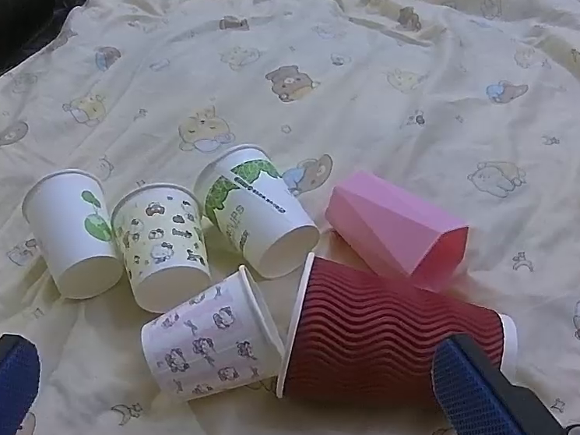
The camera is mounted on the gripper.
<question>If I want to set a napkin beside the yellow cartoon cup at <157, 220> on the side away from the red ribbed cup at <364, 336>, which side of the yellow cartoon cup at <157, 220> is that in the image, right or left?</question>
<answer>Left</answer>
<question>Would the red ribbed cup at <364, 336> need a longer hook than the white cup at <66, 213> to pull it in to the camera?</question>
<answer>No</answer>
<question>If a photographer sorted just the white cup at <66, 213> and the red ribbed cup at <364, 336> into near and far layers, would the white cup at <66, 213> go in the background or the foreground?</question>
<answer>The background</answer>
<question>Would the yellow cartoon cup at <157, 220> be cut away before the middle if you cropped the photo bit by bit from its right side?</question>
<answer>No</answer>
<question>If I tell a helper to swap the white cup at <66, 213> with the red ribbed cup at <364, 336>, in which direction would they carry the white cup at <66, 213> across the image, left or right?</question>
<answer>Right</answer>
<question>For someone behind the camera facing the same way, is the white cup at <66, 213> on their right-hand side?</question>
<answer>No</answer>
